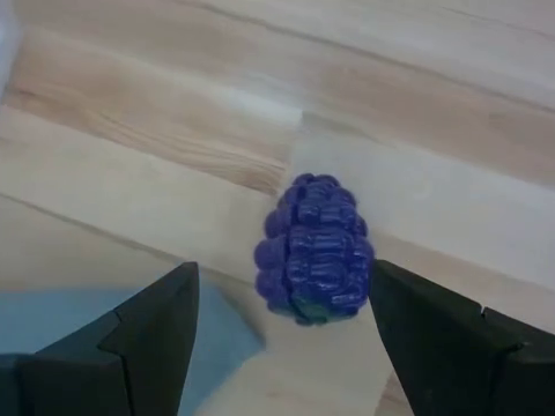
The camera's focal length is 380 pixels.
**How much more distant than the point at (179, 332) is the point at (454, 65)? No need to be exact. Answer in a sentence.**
With the point at (179, 332) set to zero depth, the point at (454, 65) sits at 10 cm.

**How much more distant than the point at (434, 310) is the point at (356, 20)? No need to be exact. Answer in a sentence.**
With the point at (434, 310) set to zero depth, the point at (356, 20) sits at 11 cm.

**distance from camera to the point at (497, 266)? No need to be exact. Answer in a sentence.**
The point at (497, 266) is at a depth of 18 cm.

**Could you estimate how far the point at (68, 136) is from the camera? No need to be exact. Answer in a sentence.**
The z-distance from the camera to the point at (68, 136) is 18 cm.

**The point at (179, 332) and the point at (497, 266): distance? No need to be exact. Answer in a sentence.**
In the real scene, the point at (179, 332) and the point at (497, 266) are separated by 16 cm, point to point.

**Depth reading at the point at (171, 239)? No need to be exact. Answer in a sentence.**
Looking through the camera, the point at (171, 239) is about 18 cm away.

